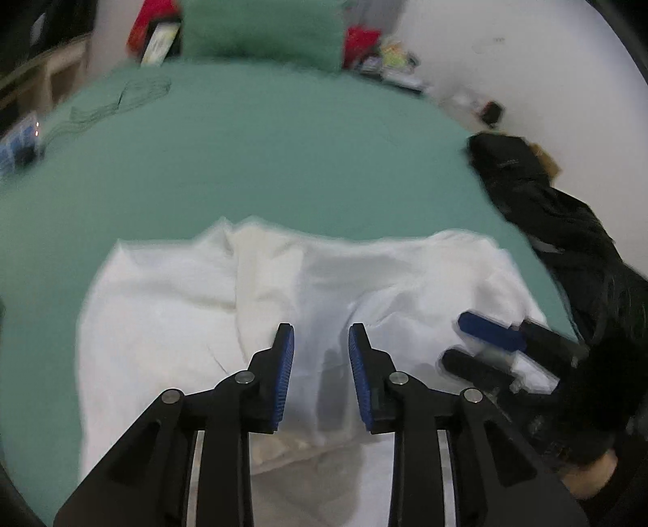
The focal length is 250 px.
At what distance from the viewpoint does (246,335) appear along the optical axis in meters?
0.15

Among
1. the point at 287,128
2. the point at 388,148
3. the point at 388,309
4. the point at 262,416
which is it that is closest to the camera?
the point at 262,416

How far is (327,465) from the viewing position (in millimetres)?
118

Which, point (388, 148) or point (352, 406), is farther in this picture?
point (388, 148)

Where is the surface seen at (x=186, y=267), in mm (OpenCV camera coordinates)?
(-102, 3, 169)

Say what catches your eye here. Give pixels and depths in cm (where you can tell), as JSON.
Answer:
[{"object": "cable", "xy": [121, 101]}, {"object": "white garment", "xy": [194, 307], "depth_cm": 15.4}, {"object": "bed", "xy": [263, 161], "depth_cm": 27.4}]

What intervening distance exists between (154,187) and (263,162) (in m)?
0.13

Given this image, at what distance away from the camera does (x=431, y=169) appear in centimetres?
39.9

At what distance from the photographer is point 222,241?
18.8cm

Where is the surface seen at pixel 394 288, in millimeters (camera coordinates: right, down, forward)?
(60, 19, 198)

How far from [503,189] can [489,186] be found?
3.5 cm

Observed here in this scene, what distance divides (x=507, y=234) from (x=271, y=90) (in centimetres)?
56.3

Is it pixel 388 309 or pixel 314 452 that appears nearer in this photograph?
pixel 314 452

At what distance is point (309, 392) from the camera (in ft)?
0.46

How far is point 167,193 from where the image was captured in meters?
0.21

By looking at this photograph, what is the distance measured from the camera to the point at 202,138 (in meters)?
0.28

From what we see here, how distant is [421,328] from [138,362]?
20.7 centimetres

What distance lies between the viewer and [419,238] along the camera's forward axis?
26.6 cm
